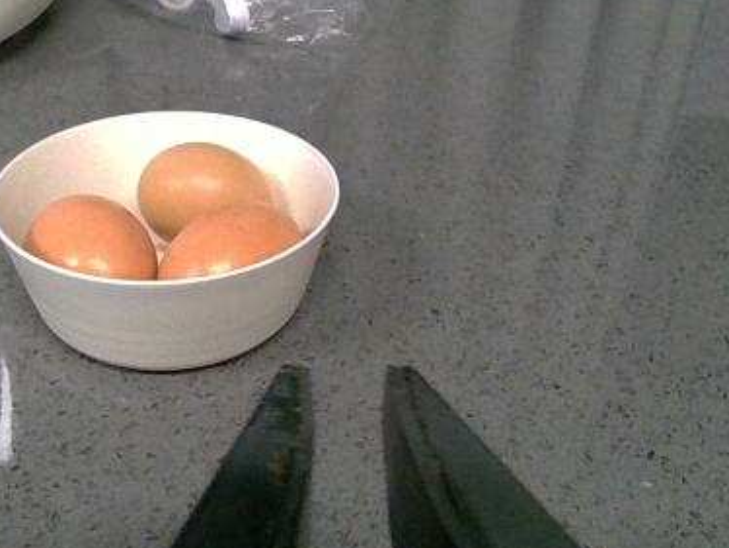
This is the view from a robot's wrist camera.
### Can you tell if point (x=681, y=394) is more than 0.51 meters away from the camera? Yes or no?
No.

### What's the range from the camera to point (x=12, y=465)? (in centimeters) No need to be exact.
About 21 centimeters from the camera.

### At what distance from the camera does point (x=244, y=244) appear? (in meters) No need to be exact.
It's about 0.24 meters away.

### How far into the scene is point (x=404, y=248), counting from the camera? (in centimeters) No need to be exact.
I'd estimate 33 centimeters.

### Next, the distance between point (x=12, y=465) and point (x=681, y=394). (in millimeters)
~210 millimeters

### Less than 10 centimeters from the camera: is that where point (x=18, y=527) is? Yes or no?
No.

